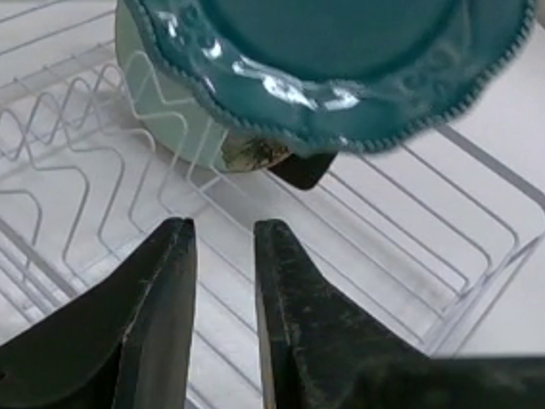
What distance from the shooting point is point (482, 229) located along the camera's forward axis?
0.665 metres

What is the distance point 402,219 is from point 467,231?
0.202 feet

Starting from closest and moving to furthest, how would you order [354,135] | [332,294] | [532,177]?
[332,294] < [354,135] < [532,177]

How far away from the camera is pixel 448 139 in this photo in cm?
73.2

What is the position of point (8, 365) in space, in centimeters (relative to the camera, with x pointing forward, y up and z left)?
(7.6, -1.6, 2.7)

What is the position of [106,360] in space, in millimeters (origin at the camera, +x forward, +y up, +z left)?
(79, -16, 17)

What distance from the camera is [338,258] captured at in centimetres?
56.9

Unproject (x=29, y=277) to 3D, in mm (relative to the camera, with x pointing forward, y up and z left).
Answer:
(484, -47, 157)

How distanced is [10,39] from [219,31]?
14.19 inches

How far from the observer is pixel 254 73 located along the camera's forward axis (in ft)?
1.160

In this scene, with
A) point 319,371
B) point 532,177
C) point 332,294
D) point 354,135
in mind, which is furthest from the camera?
point 532,177

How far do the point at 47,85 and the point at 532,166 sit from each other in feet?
1.542

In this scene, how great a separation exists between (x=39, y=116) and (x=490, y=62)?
1.235 ft

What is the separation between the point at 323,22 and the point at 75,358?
30.0 cm

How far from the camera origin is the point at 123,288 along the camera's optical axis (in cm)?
10.4

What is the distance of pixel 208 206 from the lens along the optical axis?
58.2 centimetres

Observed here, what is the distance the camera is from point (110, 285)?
0.106 m

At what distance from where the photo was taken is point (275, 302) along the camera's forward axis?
0.099 m

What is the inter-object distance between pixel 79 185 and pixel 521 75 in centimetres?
54.8

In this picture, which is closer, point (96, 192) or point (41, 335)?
point (41, 335)

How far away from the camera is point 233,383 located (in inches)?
19.15

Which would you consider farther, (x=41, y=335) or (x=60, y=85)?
(x=60, y=85)

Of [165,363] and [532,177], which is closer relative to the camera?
[165,363]
